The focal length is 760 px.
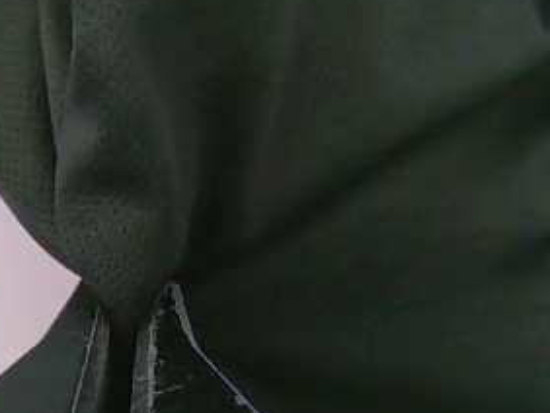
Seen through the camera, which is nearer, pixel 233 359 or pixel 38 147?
pixel 38 147

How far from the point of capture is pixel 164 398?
0.087 metres

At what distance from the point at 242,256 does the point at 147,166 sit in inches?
1.86

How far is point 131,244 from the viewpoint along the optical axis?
0.123m

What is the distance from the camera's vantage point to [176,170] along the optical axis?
0.132 metres

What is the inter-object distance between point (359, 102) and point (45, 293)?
0.314 m

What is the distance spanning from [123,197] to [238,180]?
0.113ft

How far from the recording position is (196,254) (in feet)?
0.506

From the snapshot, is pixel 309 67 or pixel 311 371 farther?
pixel 311 371

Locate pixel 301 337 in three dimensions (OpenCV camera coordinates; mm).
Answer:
(6, 30, 178)

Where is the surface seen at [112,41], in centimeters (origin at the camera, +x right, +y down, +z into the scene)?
(-2.5, -2.6, 11.6)

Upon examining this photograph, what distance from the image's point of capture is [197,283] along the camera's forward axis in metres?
0.160

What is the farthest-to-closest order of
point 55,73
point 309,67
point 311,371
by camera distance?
1. point 311,371
2. point 309,67
3. point 55,73

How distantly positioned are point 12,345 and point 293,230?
286 millimetres

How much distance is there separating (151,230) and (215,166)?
2.6 centimetres

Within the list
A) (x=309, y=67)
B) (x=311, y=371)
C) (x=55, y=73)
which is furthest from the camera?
(x=311, y=371)

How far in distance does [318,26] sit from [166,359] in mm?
80

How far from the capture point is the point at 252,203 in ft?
0.514

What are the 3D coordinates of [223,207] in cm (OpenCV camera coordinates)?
(-1.1, 0.0, 15.2)

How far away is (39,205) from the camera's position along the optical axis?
127mm

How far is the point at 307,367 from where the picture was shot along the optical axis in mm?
178

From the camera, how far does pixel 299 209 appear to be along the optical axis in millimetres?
167
